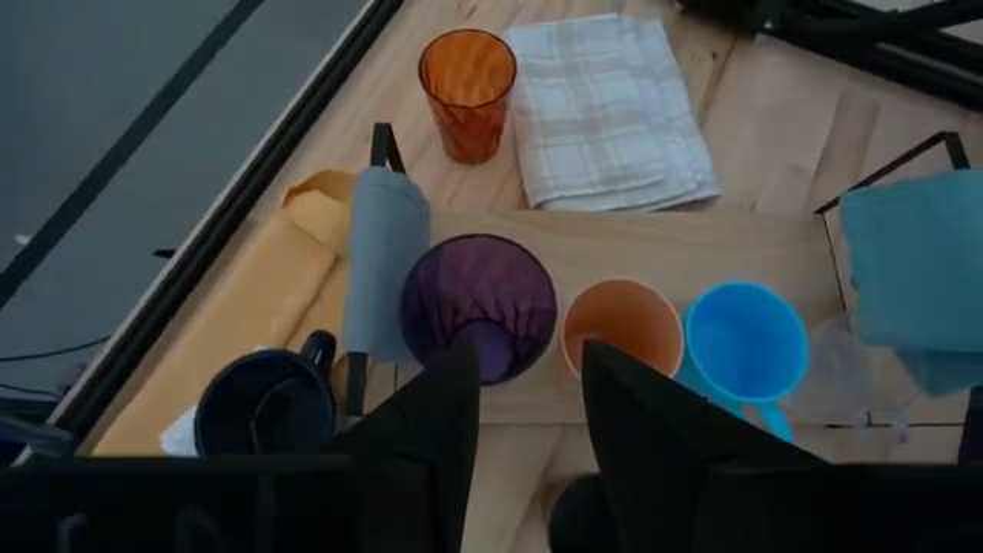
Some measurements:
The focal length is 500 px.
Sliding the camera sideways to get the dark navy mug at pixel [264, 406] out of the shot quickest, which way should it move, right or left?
Right.
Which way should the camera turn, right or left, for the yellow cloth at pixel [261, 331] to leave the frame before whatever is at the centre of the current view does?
Right.
